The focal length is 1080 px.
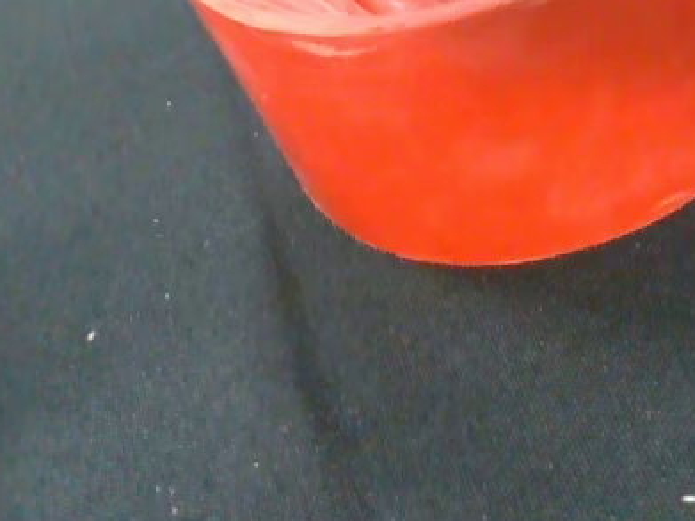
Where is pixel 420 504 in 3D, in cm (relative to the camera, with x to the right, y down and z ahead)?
(1.0, 3.3, 14.9)

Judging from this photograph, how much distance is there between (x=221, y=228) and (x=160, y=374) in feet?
0.100

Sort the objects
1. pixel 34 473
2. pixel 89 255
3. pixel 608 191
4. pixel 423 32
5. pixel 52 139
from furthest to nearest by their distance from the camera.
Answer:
pixel 52 139 → pixel 89 255 → pixel 34 473 → pixel 608 191 → pixel 423 32

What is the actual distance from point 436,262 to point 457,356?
1.9 cm

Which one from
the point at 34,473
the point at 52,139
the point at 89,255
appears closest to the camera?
the point at 34,473

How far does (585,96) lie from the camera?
0.143 m

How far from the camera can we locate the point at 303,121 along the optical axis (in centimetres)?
16.1

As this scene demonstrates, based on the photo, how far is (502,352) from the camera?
0.159 metres

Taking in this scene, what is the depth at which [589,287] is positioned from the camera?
16.1 cm

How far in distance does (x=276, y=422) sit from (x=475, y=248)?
4.1cm

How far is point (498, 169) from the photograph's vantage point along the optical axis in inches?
5.99

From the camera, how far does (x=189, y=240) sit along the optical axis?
19.8 centimetres

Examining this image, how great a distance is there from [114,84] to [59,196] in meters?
0.031

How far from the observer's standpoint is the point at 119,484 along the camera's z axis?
0.558ft

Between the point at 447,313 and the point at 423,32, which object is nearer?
the point at 423,32

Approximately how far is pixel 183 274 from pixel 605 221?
7.5cm

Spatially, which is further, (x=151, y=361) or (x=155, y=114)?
(x=155, y=114)

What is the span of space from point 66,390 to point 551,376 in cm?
8.3

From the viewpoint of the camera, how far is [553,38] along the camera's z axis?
13.5cm

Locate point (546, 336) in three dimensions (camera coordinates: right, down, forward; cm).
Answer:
(2.9, 1.1, 15.8)

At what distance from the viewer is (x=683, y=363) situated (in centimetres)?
14.8

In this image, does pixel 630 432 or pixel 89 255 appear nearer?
pixel 630 432

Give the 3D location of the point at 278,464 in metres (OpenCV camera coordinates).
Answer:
(-0.010, 0.030, 0.162)
